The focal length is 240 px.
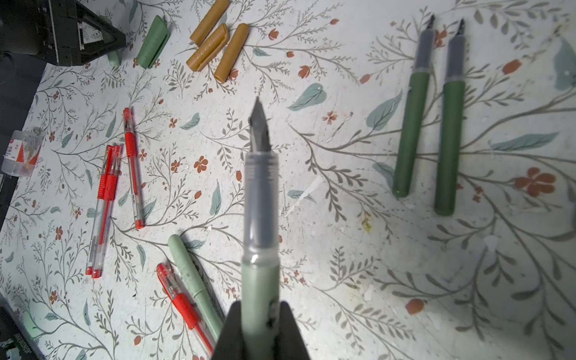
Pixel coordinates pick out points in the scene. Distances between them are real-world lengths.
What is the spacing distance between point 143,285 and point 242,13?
290 mm

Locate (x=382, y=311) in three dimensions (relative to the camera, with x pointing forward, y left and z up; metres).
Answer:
(0.166, -0.060, -0.080)

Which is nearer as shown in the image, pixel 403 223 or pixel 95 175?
pixel 403 223

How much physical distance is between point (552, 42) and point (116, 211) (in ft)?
1.31

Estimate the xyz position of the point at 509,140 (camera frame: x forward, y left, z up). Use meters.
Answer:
(0.162, -0.132, 0.022)

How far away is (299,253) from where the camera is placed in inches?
7.54

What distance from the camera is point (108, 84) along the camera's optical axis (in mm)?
333

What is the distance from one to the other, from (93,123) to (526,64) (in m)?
0.46

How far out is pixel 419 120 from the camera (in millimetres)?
174

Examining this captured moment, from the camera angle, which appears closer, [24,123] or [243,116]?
[243,116]

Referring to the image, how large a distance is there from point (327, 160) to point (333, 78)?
0.07 meters

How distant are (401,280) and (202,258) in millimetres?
162

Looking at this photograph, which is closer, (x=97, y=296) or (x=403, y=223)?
(x=403, y=223)

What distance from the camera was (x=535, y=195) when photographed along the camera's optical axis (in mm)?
153

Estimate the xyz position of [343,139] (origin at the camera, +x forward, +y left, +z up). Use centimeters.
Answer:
(19.7, -4.2, 3.0)

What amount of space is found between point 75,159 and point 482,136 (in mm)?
464

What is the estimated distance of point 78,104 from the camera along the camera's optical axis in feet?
1.16

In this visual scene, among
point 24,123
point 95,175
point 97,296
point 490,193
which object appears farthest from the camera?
point 24,123

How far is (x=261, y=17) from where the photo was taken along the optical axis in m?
0.25

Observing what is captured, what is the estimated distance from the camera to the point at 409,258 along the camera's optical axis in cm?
16.7

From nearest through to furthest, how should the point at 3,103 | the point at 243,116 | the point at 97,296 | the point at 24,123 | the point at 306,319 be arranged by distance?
the point at 306,319, the point at 243,116, the point at 97,296, the point at 3,103, the point at 24,123

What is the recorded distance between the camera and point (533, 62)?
165 mm

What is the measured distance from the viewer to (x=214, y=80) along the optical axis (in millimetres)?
258
